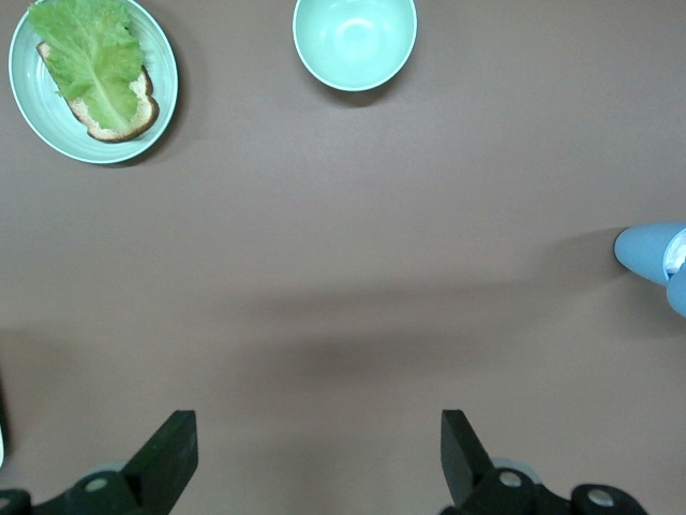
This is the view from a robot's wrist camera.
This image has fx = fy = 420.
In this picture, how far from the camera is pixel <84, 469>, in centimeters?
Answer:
59.9 cm
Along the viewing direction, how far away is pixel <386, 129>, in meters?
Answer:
0.512 m
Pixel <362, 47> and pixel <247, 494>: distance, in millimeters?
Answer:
623 mm
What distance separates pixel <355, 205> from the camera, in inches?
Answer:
20.8 in
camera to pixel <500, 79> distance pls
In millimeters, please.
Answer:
499 mm
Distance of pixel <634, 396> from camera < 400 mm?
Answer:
no
